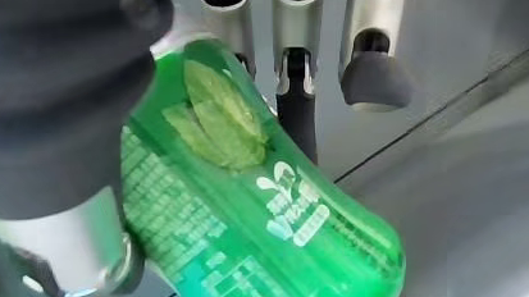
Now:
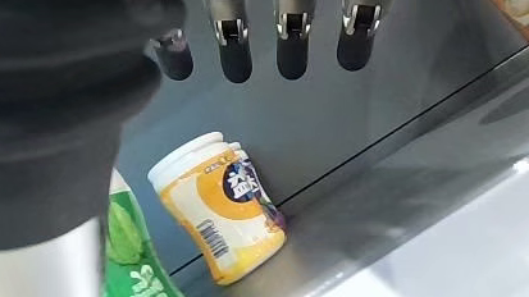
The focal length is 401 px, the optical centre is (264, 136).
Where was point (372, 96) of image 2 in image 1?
[427, 63]
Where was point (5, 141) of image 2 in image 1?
on the gripper
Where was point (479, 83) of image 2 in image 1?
out of view
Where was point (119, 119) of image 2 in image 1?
on the gripper
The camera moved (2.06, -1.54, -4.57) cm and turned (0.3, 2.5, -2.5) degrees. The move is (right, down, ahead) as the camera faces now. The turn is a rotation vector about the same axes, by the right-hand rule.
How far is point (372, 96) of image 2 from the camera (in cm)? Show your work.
In image 1: (427, 63)
Lens distortion: small
With the camera's turn undone = (427, 63) rotated by (-0.3, -2.5, 2.5) degrees = (410, 73)
Shift in x = 410 - 372 = 38 px
Pixels from centre = 410 - 264 = 146 px
Depth = (focal length · move right - pixels from centre · move ahead) / shift = (401 · 2.06 - 146 · (-4.57)) / 38 = (826.06 - (-667.22)) / 38 = 1493.28 / 38 = 39.3 cm
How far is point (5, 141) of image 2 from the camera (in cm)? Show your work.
In image 1: it moves with the camera, so can't triangulate
Depth by eye ≈ 5.5 cm
